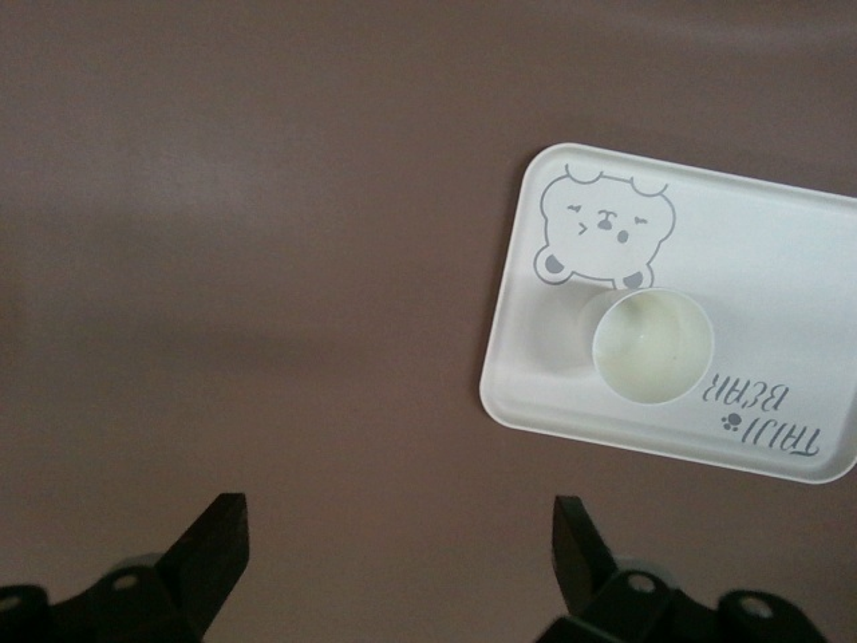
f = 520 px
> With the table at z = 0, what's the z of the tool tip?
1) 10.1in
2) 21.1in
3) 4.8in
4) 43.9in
1) 10.1in
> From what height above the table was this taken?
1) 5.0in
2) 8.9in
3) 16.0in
3) 16.0in
